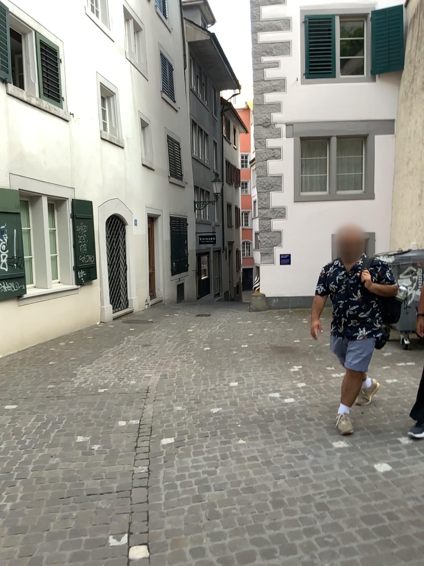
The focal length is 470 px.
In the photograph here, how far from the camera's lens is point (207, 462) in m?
3.33

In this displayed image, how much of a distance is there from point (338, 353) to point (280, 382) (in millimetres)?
1323

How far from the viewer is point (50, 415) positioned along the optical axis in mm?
4473

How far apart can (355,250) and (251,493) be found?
6.43 ft

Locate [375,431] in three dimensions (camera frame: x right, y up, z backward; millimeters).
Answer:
(1257, -1180, -3596)

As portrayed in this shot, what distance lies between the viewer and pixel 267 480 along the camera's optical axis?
298 centimetres

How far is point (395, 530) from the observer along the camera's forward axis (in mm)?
2336

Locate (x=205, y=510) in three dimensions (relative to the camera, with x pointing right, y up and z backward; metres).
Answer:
(-0.03, -1.33, -2.68)

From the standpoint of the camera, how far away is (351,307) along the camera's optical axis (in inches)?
147

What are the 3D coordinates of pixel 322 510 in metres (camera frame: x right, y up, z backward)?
(0.61, -1.28, -2.58)

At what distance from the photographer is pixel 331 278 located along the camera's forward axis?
3852mm

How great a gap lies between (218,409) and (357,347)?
57.5 inches

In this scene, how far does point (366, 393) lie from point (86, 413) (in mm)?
2634

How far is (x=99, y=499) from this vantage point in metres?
2.91

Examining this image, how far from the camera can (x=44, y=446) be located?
3.75 m

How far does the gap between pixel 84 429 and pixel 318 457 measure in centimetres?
206

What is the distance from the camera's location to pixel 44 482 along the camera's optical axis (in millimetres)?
3152
